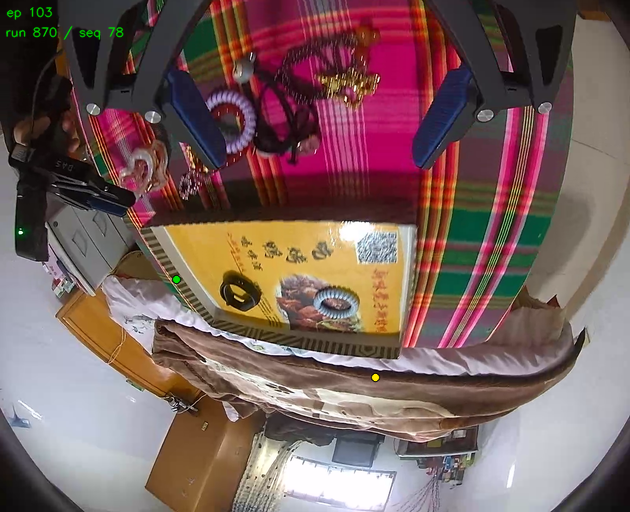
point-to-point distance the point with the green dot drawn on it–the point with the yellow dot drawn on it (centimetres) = 50.4
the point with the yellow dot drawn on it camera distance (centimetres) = 52.3
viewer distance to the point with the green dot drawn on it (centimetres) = 32.4
